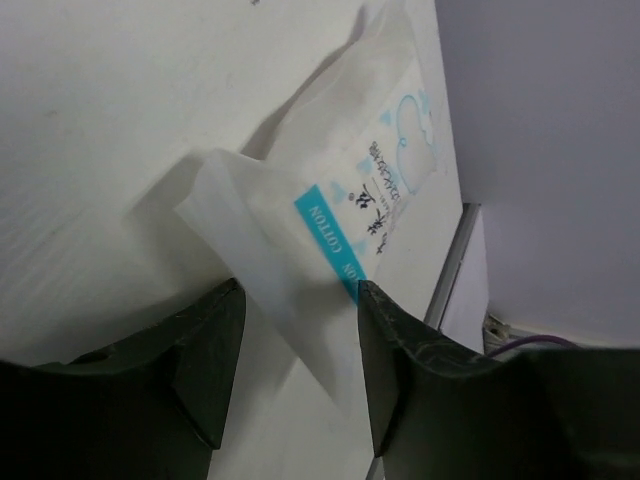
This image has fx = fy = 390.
How far back from the lens is the surface at (162,70) in metres?
Answer: Maybe 0.114m.
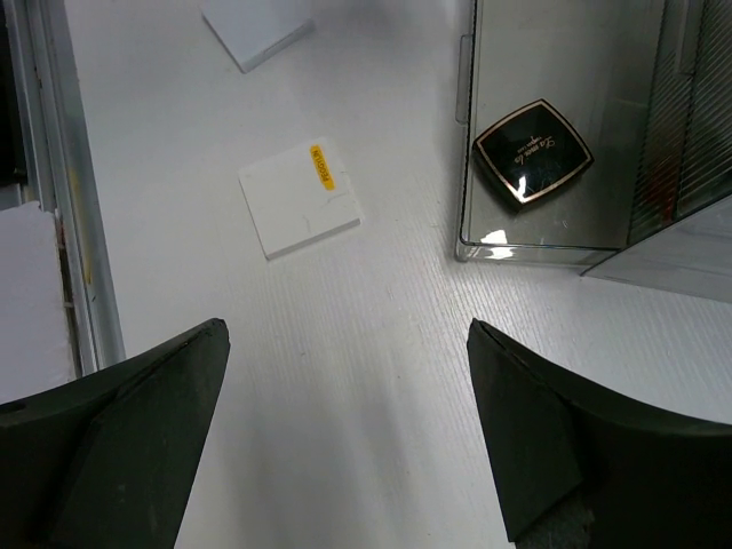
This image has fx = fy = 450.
How far back from the lens is the surface at (478,72) in metres?
Answer: Maybe 0.363m.
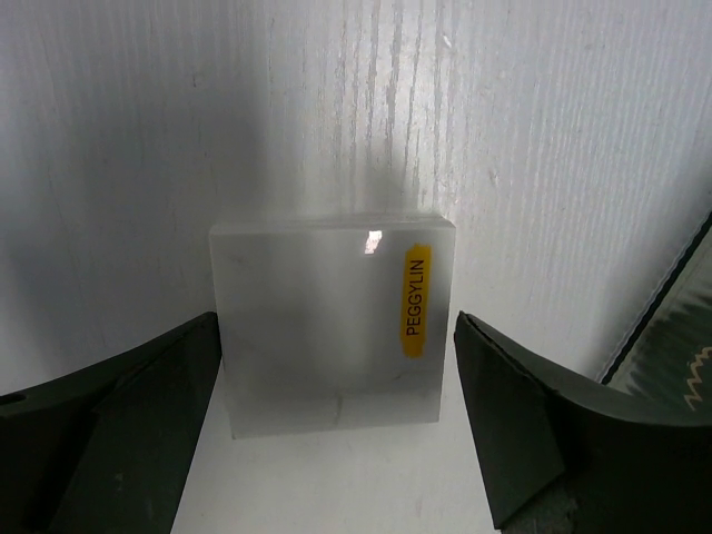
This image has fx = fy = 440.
How far back from the lens is the surface at (90,452) in metres?
Answer: Maybe 0.076m.
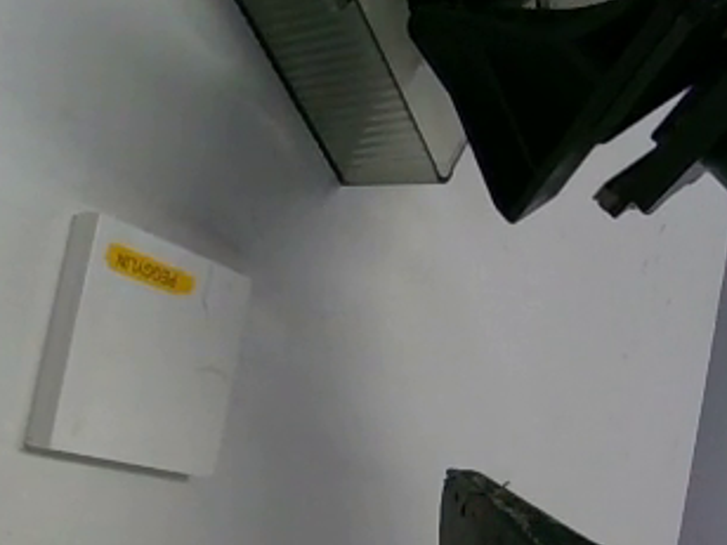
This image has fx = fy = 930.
How far back from the lens is the surface at (548,536) in metres?
Answer: Maybe 0.111m.
